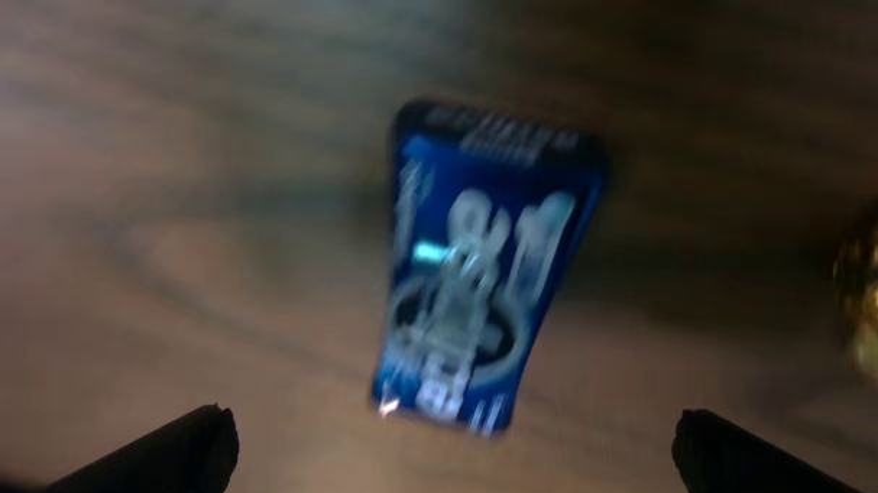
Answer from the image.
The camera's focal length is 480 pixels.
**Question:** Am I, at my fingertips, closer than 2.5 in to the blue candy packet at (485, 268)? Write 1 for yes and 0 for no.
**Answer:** 1

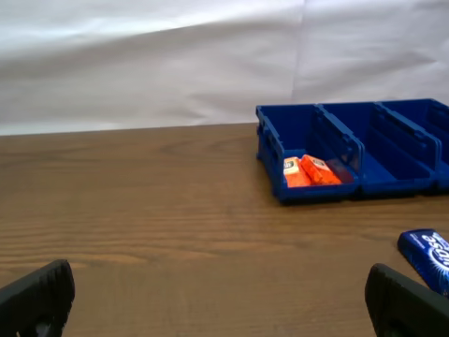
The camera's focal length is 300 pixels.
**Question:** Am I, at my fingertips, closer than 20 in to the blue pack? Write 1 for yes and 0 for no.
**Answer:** 1

